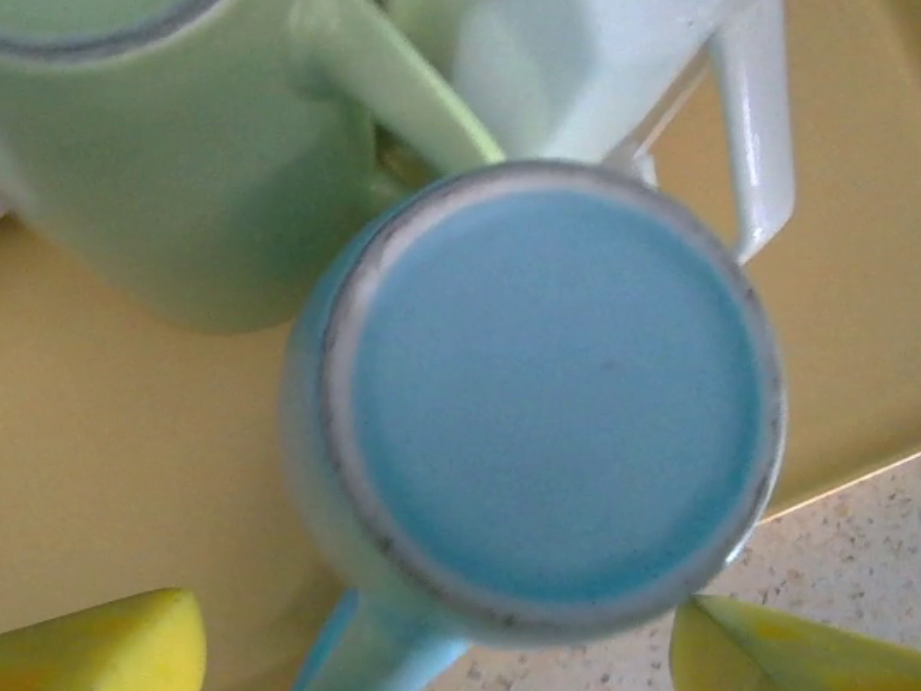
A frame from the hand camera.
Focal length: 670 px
- If the light blue mug at pixel (x=536, y=397) should be pushed toward the handle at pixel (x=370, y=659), do the fingers go on its left or right side in the camera image?
- right
- In the camera image, which one lacks the other on its right side: the light blue mug at pixel (x=536, y=397) or the handle?
- the light blue mug
- Looking from the bottom of the picture upward, is the white mug at pixel (x=562, y=57) seen earlier than the handle?
- no
